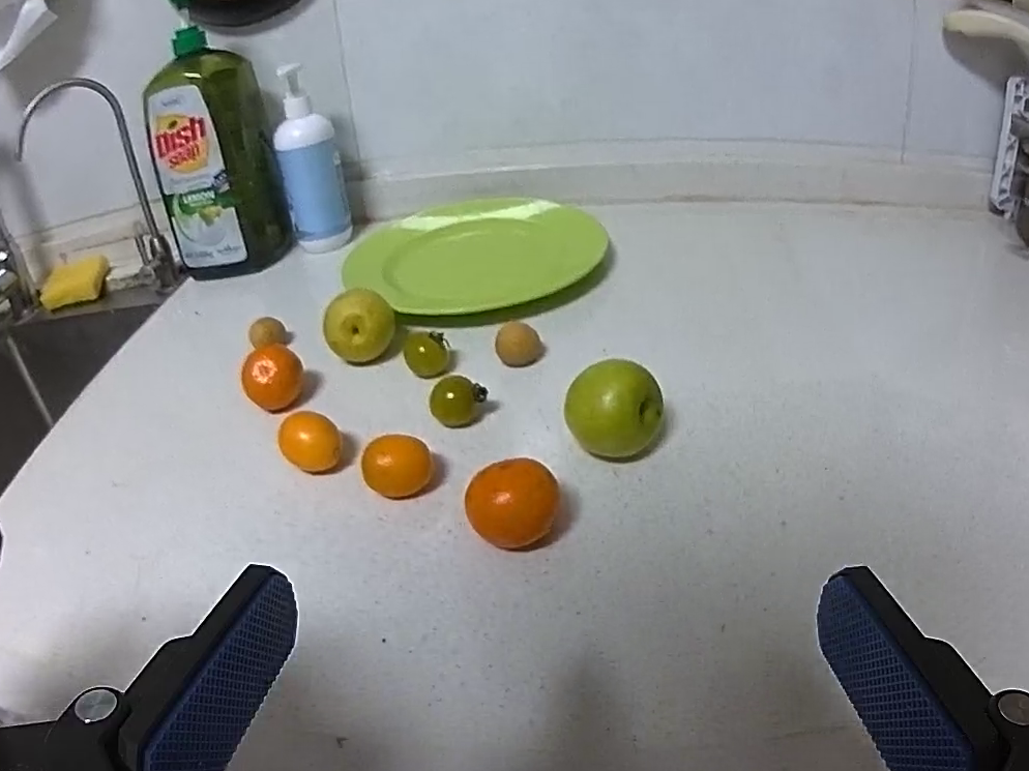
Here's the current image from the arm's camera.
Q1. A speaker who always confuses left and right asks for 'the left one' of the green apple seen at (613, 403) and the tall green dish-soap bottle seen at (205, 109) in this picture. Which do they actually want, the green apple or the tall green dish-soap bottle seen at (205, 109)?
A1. the green apple

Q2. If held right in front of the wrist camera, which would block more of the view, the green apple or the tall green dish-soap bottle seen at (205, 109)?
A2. the tall green dish-soap bottle

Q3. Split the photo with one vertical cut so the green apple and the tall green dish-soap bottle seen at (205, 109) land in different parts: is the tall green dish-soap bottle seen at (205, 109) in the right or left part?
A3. left

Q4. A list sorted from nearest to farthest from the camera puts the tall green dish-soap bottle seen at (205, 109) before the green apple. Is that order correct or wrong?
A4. wrong

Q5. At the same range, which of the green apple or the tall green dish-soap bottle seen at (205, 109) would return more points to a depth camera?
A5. the tall green dish-soap bottle

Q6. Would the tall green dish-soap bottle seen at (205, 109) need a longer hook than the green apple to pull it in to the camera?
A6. yes

